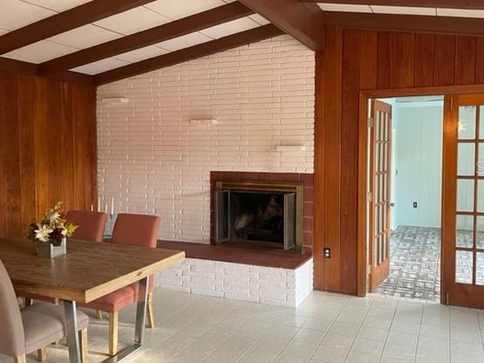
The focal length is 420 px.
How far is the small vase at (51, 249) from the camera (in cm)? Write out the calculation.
Opposite edges: (36, 251), (66, 246)
Real span ≈ 20.5 cm
Apparent span = √((66 - 36)² + (251 - 246)²) = 30 px
Distance = focal length · real span / apparent span = 420 · 20.5 / 30 = 287.0 cm
